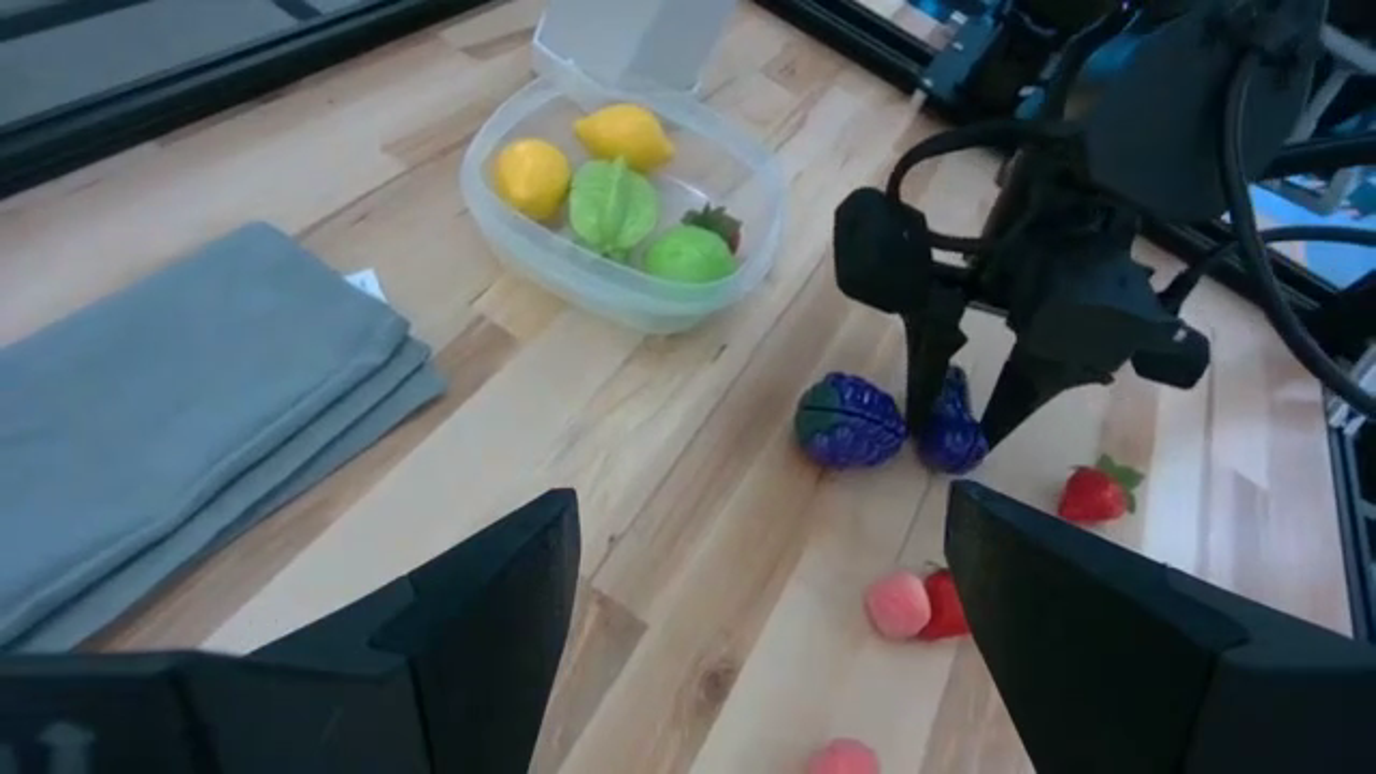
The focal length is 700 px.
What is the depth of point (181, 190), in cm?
35.4
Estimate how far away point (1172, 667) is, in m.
0.061
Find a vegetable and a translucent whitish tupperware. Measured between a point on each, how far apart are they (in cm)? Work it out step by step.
Vegetable: pixel (613, 201), depth: about 37.6 cm
Translucent whitish tupperware: pixel (613, 289), depth: about 34.9 cm
Gap in the image plane: about 5.2 cm
Depth gap = 37.6 - 34.9 = 2.7 cm
Distance = sqrt(gap in the image plane^2 + depth gap^2) = sqrt(5.2^2 + 2.7^2) = 5.9 cm
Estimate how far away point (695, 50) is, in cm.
47.6
